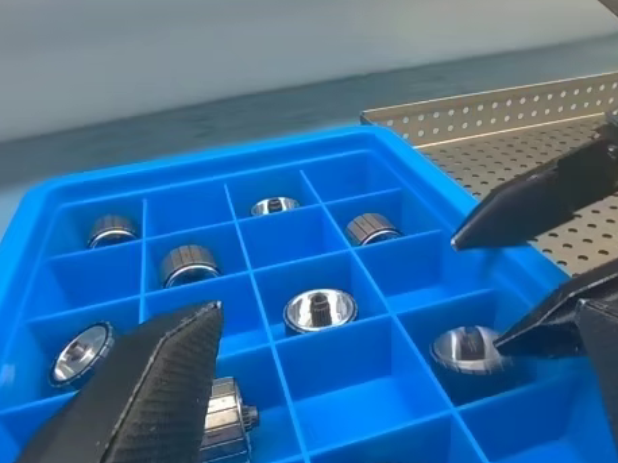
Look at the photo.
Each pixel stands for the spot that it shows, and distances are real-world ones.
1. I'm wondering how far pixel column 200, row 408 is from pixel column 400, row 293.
Roughly 21.2 cm in a straight line.
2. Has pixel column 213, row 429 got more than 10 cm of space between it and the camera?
yes
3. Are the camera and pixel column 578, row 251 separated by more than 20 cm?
yes
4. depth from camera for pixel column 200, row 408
Pixel column 200, row 408 sits about 8.9 cm away.
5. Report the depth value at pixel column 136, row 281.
Somewhere near 30.6 cm.
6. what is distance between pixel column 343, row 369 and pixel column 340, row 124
Looks like 37.7 cm.
